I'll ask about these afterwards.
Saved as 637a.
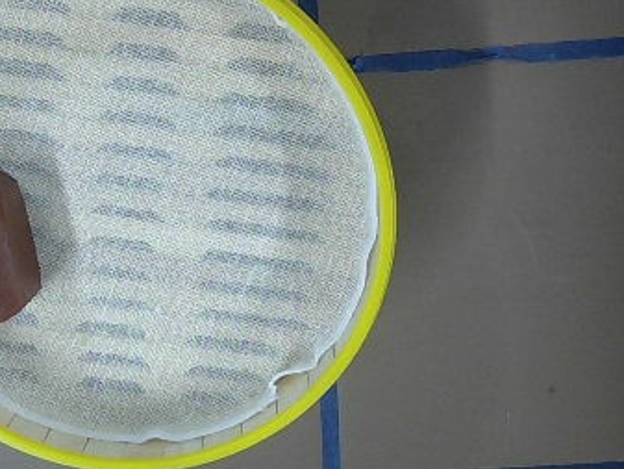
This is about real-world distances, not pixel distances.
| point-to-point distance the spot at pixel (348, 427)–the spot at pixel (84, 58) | 25.8 centimetres |
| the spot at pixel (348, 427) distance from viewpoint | 49.5 centimetres |
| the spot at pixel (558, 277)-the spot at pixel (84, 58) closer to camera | the spot at pixel (84, 58) |
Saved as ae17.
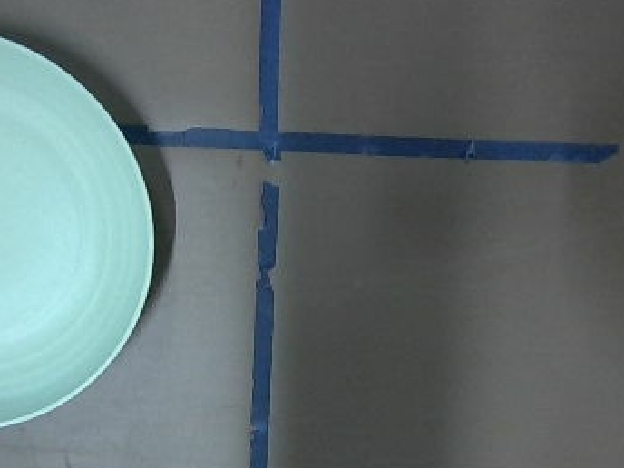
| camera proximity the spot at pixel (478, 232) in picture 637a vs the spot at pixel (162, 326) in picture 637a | the spot at pixel (162, 326) in picture 637a |
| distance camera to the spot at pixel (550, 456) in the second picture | 47.6 centimetres |
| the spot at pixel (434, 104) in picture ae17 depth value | 44.8 centimetres |
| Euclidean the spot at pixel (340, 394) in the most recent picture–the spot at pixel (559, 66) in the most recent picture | 21.2 centimetres |
